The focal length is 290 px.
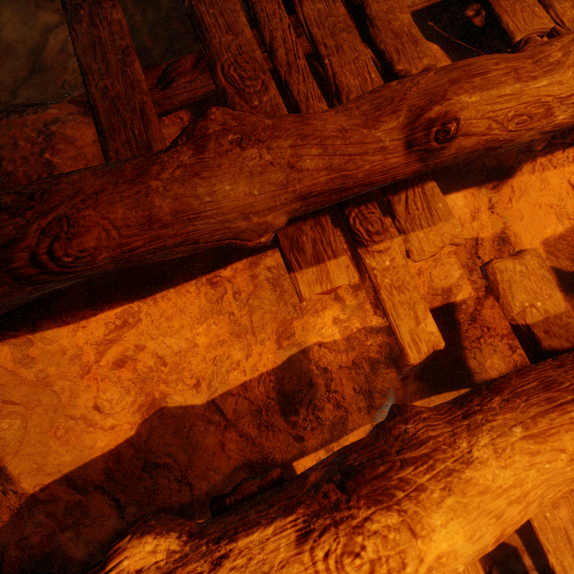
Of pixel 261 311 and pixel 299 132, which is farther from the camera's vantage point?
pixel 261 311

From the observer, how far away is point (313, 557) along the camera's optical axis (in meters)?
0.63

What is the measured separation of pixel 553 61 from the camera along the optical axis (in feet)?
3.47

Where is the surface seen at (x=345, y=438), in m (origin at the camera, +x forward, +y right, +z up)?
(1.55, 0.32, -0.82)

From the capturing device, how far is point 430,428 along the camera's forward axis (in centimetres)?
83

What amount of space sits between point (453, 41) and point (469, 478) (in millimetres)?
2466

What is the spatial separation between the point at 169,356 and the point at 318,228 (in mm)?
914

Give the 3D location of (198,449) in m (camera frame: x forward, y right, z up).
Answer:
(1.41, -0.44, -0.80)

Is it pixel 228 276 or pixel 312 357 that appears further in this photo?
pixel 312 357

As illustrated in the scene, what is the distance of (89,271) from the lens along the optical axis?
0.84 m

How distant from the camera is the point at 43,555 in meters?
1.11

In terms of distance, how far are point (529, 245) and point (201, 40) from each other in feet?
6.42

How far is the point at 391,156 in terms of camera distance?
988 millimetres

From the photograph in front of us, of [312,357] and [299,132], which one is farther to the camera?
[312,357]

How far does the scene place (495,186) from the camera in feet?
5.26

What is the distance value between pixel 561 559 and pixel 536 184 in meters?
1.65

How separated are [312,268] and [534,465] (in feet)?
2.75

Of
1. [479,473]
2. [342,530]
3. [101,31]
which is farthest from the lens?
[101,31]

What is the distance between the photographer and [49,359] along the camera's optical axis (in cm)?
117

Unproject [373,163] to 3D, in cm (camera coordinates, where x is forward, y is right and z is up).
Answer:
(98, 30, 42)

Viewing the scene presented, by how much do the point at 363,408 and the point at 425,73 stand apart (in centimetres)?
155

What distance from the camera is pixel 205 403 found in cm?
143

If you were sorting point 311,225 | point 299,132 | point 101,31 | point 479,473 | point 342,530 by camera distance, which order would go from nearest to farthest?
point 342,530
point 479,473
point 299,132
point 311,225
point 101,31
